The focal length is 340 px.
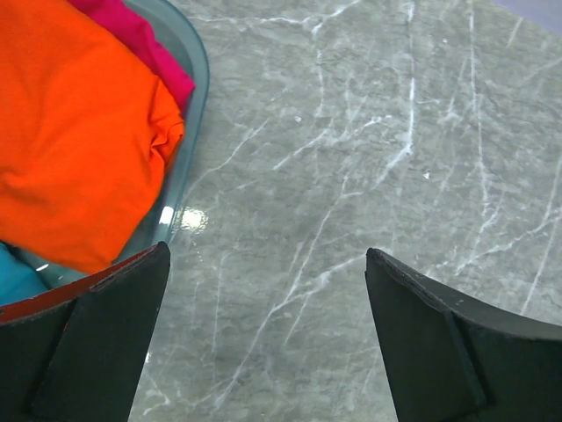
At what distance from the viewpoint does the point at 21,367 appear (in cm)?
6.6

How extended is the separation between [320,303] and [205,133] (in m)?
0.218

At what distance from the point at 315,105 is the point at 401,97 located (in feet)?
0.391

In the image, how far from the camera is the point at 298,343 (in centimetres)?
35.8

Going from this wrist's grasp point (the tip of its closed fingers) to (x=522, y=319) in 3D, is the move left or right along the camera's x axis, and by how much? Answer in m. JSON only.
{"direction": "right", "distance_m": 0.061}

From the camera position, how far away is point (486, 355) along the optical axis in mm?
63

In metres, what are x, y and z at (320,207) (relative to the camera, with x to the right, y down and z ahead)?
(0.045, -0.007, 0.383)

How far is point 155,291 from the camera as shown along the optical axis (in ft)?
0.441

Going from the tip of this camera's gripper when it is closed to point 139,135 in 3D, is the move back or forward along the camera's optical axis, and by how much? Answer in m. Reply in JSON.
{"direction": "forward", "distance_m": 0.113}

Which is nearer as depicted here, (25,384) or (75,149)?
(25,384)

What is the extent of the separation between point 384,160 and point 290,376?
265 millimetres

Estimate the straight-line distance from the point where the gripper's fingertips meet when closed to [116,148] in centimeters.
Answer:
17.4

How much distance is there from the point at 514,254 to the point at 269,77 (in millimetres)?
387

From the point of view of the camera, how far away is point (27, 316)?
2.84 inches

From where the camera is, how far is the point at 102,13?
0.270 metres

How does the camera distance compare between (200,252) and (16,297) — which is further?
(200,252)

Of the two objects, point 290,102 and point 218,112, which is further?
point 290,102

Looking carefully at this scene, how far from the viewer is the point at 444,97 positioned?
450mm

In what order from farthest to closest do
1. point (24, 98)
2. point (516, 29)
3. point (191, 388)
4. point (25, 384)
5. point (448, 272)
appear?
point (516, 29) > point (448, 272) > point (191, 388) > point (24, 98) > point (25, 384)

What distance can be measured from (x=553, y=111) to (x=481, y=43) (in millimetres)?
150

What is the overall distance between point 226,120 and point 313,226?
0.486ft

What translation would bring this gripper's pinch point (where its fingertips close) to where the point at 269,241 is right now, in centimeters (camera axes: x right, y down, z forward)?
(-0.5, 1.2, 21.4)

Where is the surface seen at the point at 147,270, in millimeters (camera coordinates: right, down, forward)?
(-49, 21, 126)

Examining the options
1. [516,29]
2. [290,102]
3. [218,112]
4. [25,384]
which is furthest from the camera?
[516,29]

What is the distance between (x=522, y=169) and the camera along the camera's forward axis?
47.1 cm

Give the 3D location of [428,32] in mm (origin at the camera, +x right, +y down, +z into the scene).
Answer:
(200, -242, 456)

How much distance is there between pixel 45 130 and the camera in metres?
0.254
